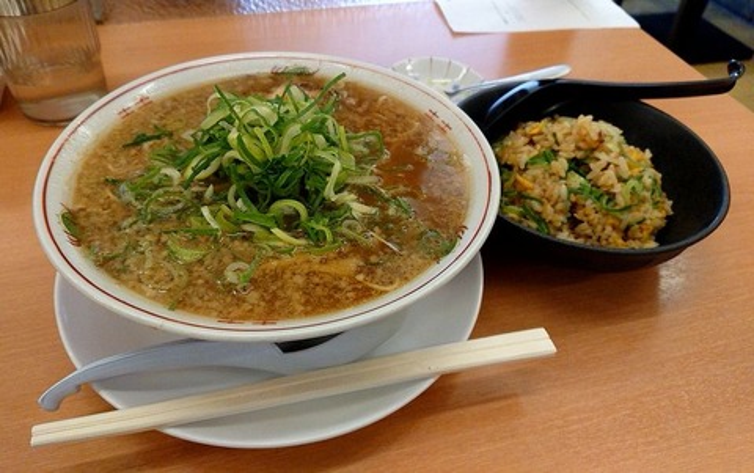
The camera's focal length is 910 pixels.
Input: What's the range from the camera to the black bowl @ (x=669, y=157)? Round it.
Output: roughly 48 centimeters
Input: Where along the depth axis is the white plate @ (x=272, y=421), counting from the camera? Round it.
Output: roughly 36 centimeters
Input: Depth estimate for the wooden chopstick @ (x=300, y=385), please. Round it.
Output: roughly 36 centimeters
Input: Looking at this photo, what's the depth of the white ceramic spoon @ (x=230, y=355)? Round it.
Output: roughly 36 centimeters
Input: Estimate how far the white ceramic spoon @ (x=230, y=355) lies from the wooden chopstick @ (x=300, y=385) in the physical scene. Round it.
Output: roughly 3 centimeters
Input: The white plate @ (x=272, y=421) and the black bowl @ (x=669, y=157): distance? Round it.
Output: roughly 26 centimeters
